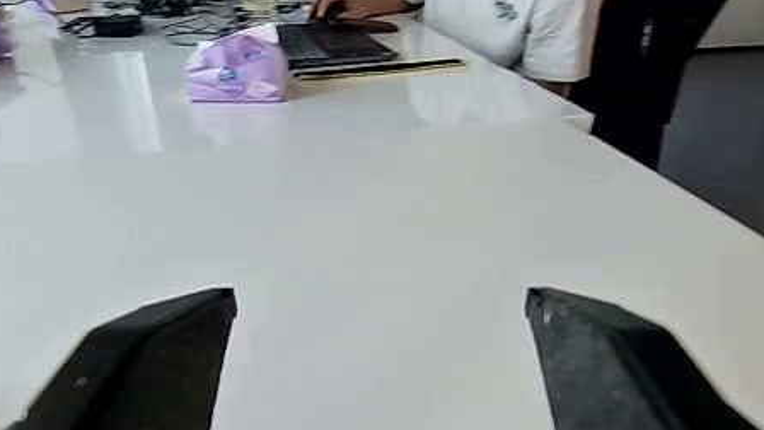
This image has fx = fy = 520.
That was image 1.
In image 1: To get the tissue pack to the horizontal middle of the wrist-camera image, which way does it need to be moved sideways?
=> right
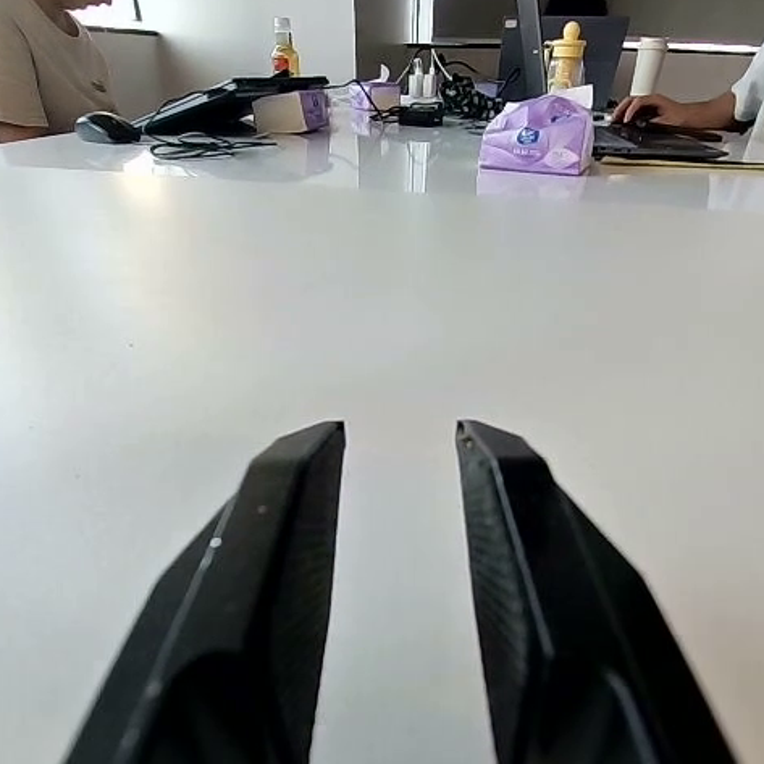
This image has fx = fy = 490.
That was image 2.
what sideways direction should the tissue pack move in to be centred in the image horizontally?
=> left
